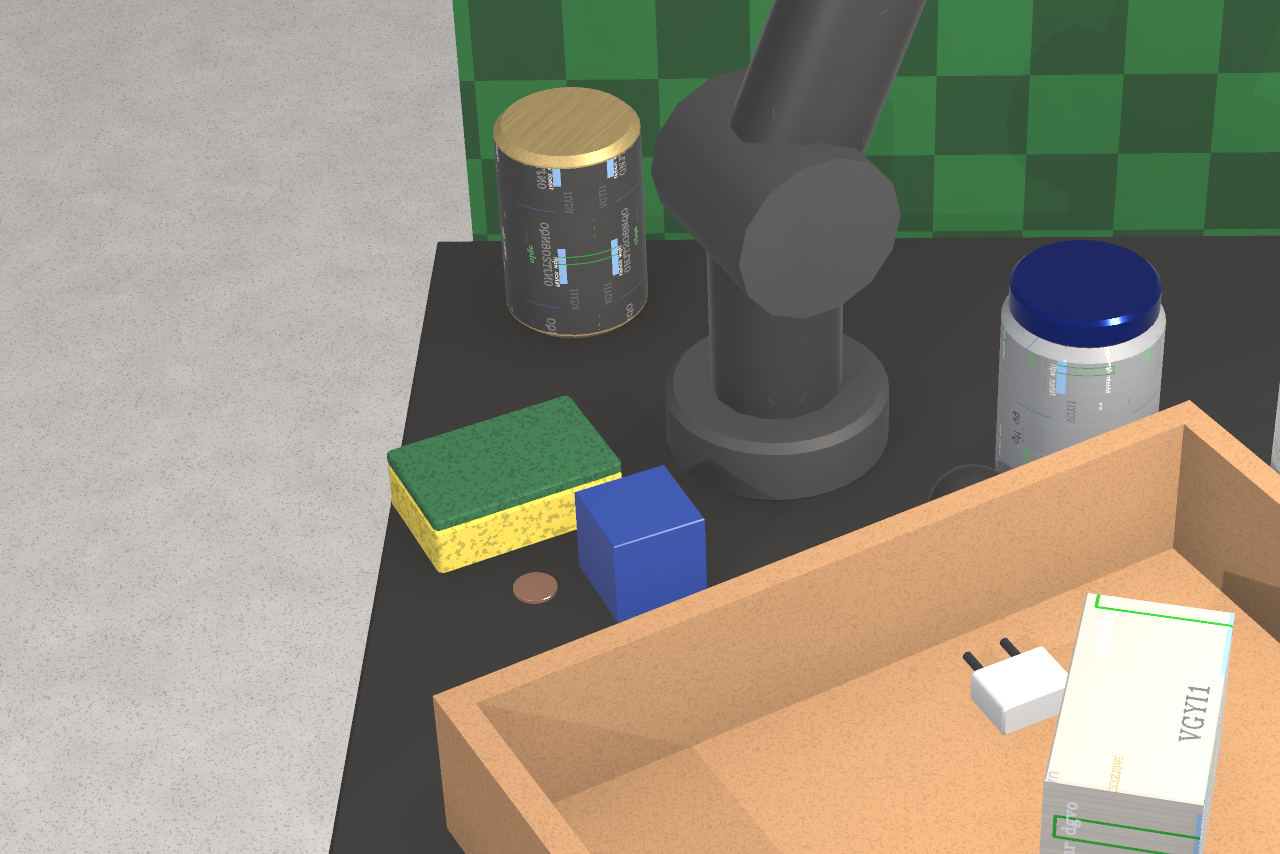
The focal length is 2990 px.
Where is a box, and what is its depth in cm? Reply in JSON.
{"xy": [1138, 730], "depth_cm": 117.3}
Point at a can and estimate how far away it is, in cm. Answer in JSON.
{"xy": [571, 211], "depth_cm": 148.7}
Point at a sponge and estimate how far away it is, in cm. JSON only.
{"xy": [498, 482], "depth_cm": 139.3}
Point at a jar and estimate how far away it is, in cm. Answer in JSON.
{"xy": [1076, 348], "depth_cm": 133.3}
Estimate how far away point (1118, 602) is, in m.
1.235
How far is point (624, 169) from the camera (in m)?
1.488
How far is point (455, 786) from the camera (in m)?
1.228
